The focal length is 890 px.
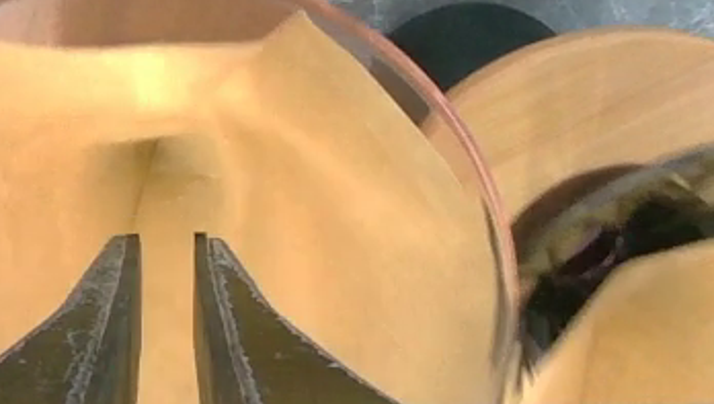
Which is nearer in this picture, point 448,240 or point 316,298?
point 448,240

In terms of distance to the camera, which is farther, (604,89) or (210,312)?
(604,89)

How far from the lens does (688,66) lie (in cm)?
20.9

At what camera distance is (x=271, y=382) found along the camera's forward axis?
87 mm

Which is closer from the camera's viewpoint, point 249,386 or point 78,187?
point 249,386

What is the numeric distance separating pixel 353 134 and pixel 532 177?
0.269ft

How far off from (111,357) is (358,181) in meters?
0.068

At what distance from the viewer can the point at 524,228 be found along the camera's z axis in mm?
217

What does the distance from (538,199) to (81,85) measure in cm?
11.9

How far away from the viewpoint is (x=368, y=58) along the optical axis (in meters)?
0.126

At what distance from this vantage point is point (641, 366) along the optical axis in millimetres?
141

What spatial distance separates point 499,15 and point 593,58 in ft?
0.451

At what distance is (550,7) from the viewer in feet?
1.141

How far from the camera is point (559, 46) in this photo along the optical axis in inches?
8.14

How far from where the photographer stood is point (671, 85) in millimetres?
210

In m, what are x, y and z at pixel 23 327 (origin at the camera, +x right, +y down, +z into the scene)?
(-0.068, 0.026, 0.172)

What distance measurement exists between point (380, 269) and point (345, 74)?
0.135ft

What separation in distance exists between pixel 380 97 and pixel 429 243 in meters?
0.030

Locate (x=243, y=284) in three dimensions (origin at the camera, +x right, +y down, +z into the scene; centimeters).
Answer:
(-1.6, 1.1, 11.8)

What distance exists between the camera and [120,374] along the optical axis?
9.7cm

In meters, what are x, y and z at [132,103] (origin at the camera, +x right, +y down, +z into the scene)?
(-0.037, -0.016, 0.142)

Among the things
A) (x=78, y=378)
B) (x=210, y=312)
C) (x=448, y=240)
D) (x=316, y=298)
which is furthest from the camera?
(x=316, y=298)

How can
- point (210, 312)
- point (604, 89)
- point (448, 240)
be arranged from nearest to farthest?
1. point (210, 312)
2. point (448, 240)
3. point (604, 89)
